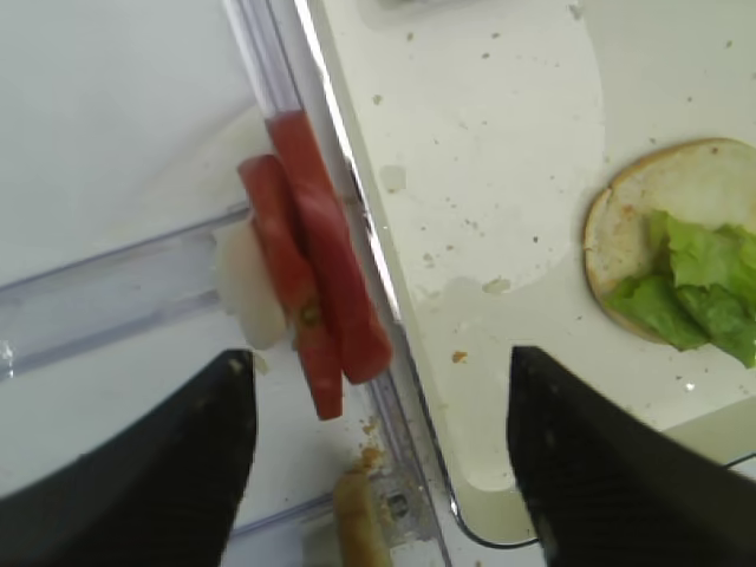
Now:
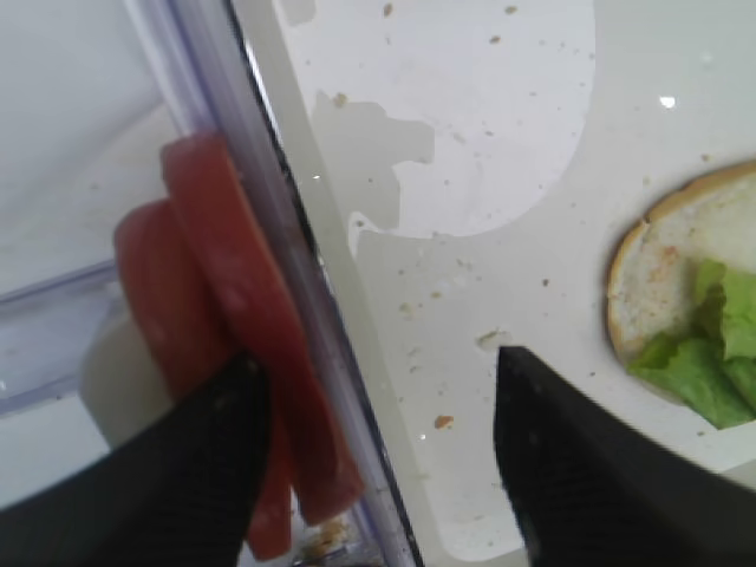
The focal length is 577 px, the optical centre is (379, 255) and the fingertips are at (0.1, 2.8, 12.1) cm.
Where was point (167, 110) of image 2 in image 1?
[255, 109]
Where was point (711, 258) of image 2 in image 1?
[658, 209]
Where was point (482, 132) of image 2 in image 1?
[480, 123]
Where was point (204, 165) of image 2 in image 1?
[295, 127]
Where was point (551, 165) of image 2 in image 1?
[533, 147]
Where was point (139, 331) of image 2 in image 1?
[254, 233]
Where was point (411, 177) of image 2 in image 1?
[428, 153]
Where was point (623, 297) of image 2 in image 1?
[596, 248]
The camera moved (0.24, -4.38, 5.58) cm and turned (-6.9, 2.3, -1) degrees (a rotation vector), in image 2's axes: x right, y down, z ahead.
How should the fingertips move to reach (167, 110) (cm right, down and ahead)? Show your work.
In image 1: (255, 109)
Lens distortion: small
Without the rotation = (255, 109) rotated by (6.9, -2.3, 1) degrees = (228, 28)
Disparity in y = 28 - 110 = -82 px
Pixels from centre = 28 - 255 = -227 px
Depth = (focal length * move down - pixels from centre * move ahead) / disparity = (577 * (-4.38) - (-227) * 5.58) / (-82) = (-2527.26 - (-1266.66)) / (-82) = -1260.6 / (-82) = 15.4 cm
Right of the camera = (x - centre x) * depth / focal length = (167 - 379) * 15.4 / 577 = -5.7 cm
Down from the camera = (y - centre y) * depth / focal length = (110 - 255) * 15.4 / 577 = -3.9 cm
Offset = (right, down, depth) - fingertips = (-5.7, -3.9, 15.4) - (0.1, 2.8, 12.1) = (-5.8, -6.7, 3.3) cm
Would closing now pinch that exact spot? no
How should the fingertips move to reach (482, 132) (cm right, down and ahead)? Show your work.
In image 1: (480, 123)
Lens distortion: small
Without the rotation = (480, 123) rotated by (6.9, -2.3, 1) degrees = (462, 50)
Disparity in y = 50 - 132 = -82 px
Pixels from centre = 50 - 255 = -205 px
Depth = (focal length * move down - pixels from centre * move ahead) / disparity = (577 * (-4.38) - (-205) * 5.58) / (-82) = (-2527.26 - (-1143.9)) / (-82) = -1383.36 / (-82) = 16.9 cm
Right of the camera = (x - centre x) * depth / focal length = (482 - 379) * 16.9 / 577 = 3.0 cm
Down from the camera = (y - centre y) * depth / focal length = (132 - 255) * 16.9 / 577 = -3.6 cm
Offset = (right, down, depth) - fingertips = (3.0, -3.6, 16.9) - (0.1, 2.8, 12.1) = (2.9, -6.4, 4.8) cm
Would closing now pinch that exact spot? no
